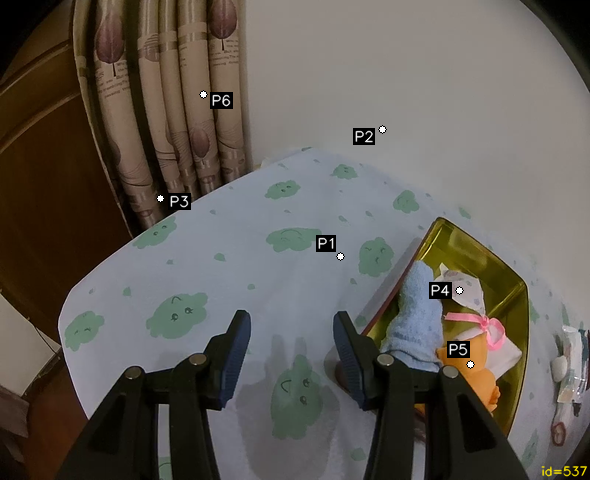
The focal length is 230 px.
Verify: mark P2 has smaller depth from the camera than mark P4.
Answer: no
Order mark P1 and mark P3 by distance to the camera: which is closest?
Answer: mark P1
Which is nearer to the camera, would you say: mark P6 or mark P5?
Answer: mark P5
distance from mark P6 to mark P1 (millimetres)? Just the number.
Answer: 537
